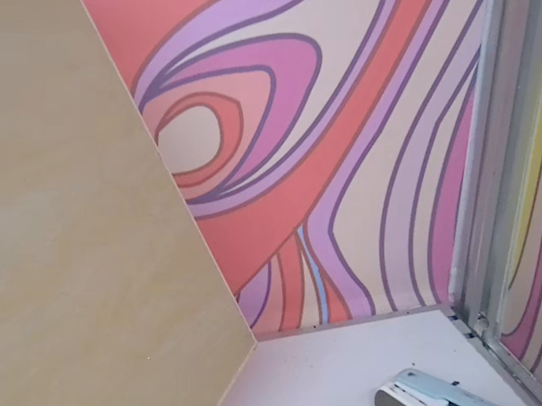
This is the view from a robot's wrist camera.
1. i need the depth for the point at column 447, row 96
510 millimeters
2. What's the distance to the point at column 159, row 11 from the camera position?
445 millimeters
3. What is the depth value of the point at column 525, row 145?
492 millimeters
4. Work out how far the point at column 6, row 343 is from the camera's viewpoint.
191 millimeters
